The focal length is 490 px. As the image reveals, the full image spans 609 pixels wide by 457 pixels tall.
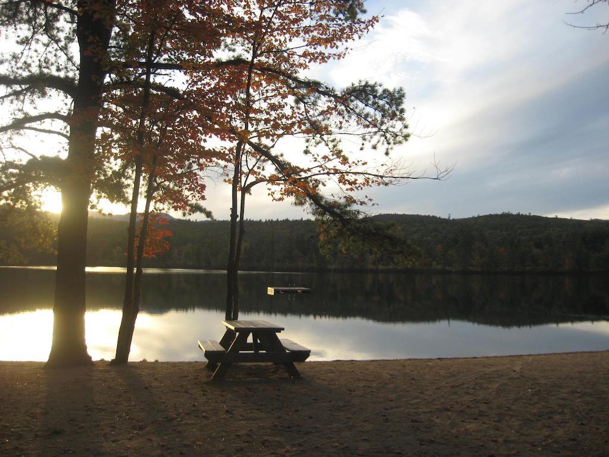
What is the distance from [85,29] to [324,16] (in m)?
4.17

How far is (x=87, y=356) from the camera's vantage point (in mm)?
8227

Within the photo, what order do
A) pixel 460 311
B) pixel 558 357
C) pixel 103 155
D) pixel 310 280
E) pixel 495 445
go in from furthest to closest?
pixel 310 280
pixel 460 311
pixel 558 357
pixel 103 155
pixel 495 445

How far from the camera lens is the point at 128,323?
7.95 metres

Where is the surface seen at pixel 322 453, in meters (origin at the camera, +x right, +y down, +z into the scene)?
(0.14, 1.77, 3.86)

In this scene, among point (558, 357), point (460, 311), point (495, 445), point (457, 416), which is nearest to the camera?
point (495, 445)

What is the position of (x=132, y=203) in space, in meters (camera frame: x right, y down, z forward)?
(-2.78, -0.41, 7.89)

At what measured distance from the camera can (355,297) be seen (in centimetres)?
4006

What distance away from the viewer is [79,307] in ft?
26.7

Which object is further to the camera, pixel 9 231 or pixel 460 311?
pixel 460 311

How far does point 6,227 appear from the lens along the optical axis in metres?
11.9

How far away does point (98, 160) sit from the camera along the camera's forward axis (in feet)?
24.6

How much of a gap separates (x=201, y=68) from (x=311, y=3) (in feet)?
7.90

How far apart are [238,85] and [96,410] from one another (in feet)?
20.0

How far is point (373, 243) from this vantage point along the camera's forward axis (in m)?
9.59

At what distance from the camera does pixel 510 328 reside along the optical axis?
25.2m

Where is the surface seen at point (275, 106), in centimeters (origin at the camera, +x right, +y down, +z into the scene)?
(-54, -228, 912)

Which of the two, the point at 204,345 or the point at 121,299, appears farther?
the point at 121,299

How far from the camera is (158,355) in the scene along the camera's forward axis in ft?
53.0

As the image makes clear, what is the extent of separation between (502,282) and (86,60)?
65.6m

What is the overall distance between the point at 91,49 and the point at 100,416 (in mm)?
5899

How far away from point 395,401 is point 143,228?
4982 millimetres

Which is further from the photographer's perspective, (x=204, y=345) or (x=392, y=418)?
(x=204, y=345)
